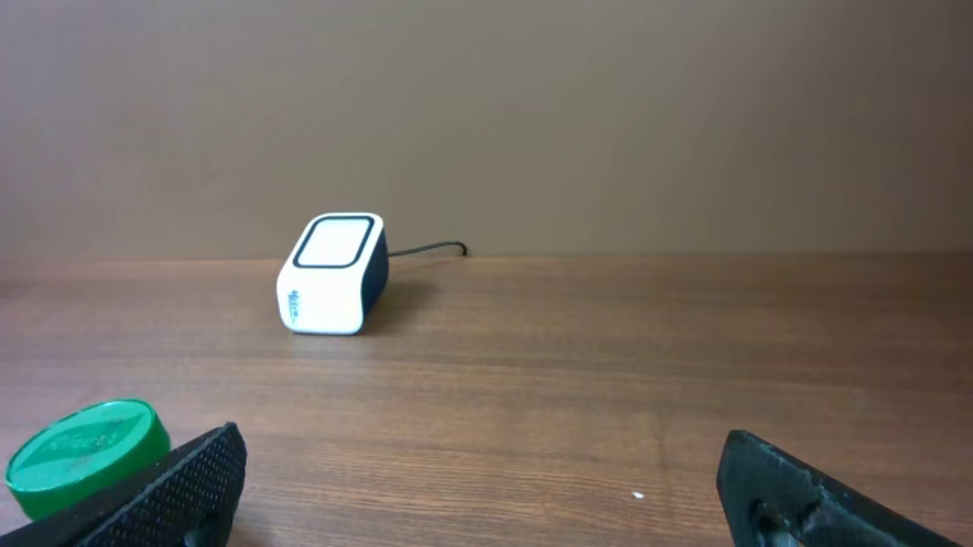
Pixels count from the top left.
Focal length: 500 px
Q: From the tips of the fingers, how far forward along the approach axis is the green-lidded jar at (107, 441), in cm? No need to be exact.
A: 12
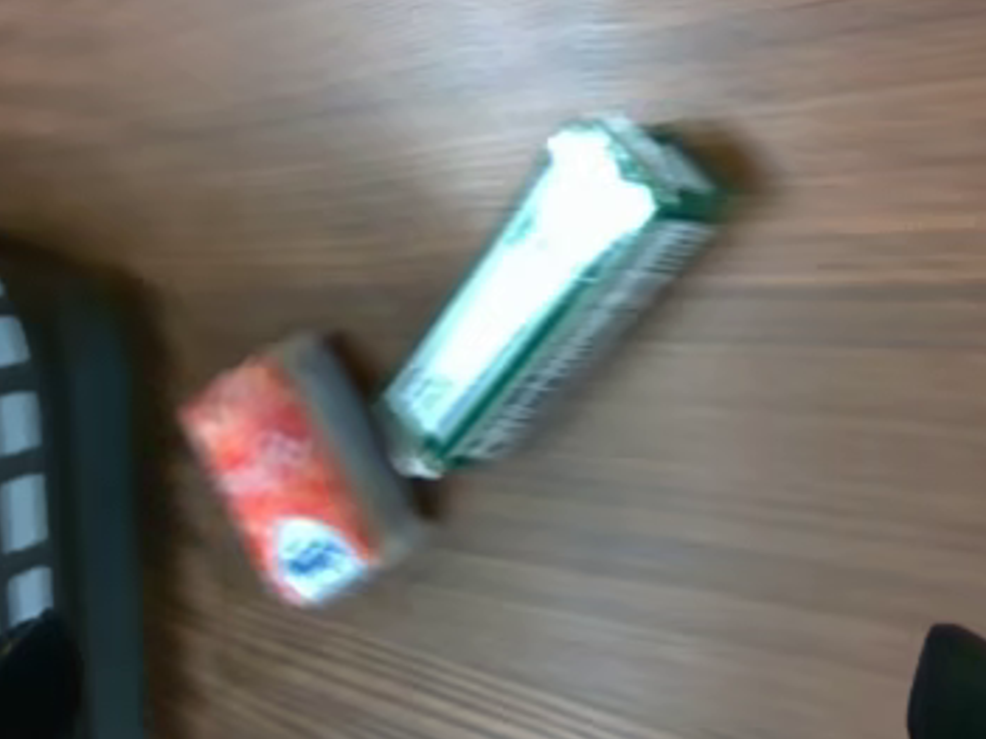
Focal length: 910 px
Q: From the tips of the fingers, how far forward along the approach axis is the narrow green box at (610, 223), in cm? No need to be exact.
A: 12
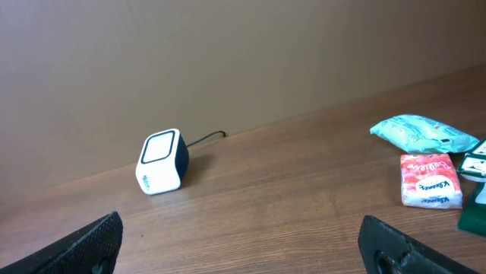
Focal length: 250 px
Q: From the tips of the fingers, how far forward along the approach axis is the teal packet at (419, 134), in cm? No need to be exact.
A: 26
